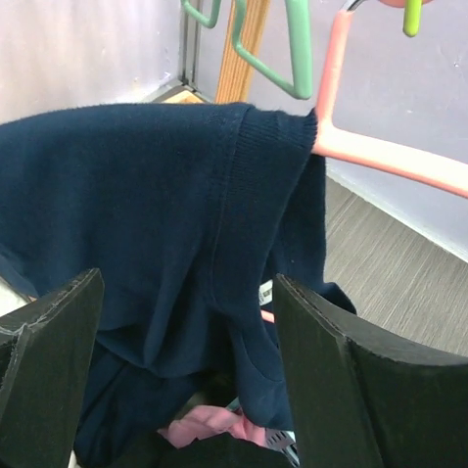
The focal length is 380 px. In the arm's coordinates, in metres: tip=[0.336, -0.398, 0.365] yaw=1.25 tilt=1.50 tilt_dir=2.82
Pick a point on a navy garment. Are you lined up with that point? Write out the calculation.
Navy garment: at (193, 203)
Spot straight below the gripper: (174, 417)
Gap right in the picture ~ 0.001 m
Gap up in the picture ~ 0.018 m
Picture right, in the arm's axes = (cos(yaw), sin(yaw)) = (cos(1.25), sin(1.25)) = (0.315, 0.949)
Picture up, in the arm's axes = (-sin(yaw), cos(yaw)) = (-0.949, 0.315)
Move = gap right * picture right + gap up * picture up = 0.001 * (0.315, 0.949) + 0.018 * (-0.949, 0.315) = (-0.017, 0.007) m
New position = tip + move = (0.336, -0.398) + (-0.017, 0.007) = (0.319, -0.391) m
Length of the move = sqrt((-0.017)**2 + 0.007**2) = 0.018 m
Lined up (within 0.02 m)? 0.018 < 0.02, so yes
